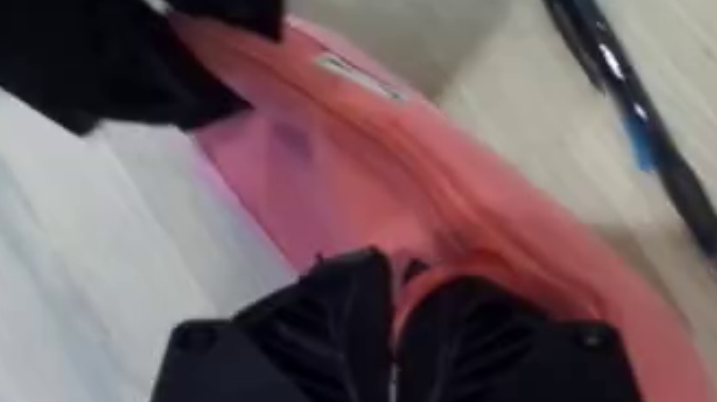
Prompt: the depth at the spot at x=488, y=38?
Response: 0.311 m.

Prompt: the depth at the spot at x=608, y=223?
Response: 0.297 m.

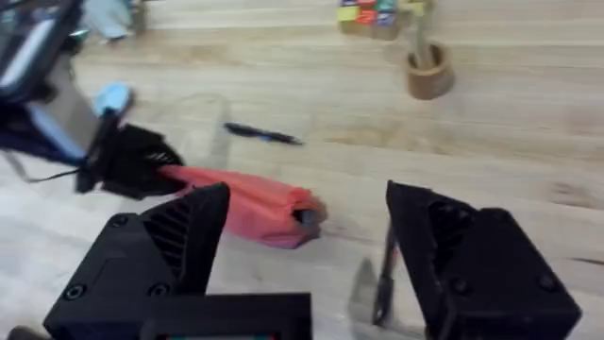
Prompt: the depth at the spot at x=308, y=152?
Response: 0.517 m.

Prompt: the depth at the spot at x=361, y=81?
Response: 0.540 m.

